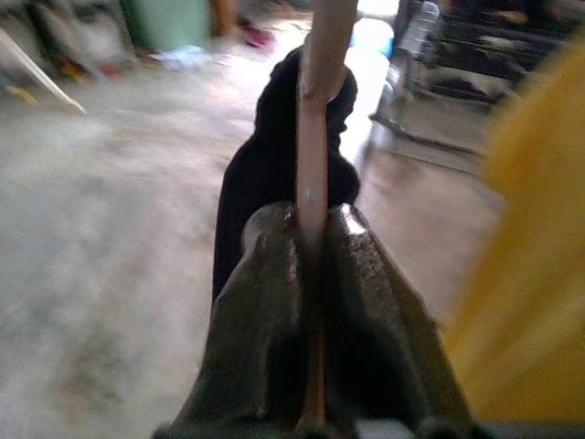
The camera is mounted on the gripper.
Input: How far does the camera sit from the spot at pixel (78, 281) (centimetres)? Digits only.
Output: 94.8
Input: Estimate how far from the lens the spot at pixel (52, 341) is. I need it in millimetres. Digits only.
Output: 845
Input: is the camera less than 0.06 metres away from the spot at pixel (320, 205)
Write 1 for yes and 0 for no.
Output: 0
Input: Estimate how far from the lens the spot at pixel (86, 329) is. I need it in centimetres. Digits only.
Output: 86.4
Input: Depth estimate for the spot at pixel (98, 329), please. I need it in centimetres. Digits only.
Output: 86.6
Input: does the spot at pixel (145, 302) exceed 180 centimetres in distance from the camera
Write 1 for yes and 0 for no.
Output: 0
